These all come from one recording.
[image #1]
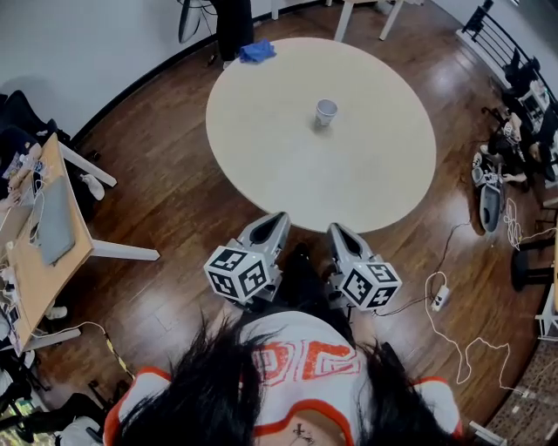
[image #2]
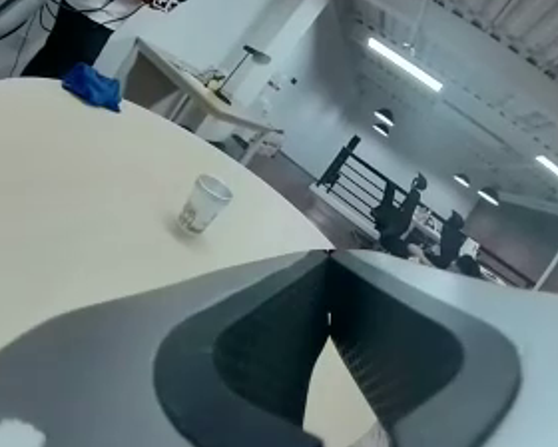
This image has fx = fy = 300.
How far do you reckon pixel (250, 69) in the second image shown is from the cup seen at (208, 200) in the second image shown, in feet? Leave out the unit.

8.5

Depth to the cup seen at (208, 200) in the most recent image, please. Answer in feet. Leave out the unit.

1.6

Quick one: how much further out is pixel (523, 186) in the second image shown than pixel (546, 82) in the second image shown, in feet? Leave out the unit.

5.7

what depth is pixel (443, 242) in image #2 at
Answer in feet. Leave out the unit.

9.3

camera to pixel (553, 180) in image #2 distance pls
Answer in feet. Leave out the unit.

11.0

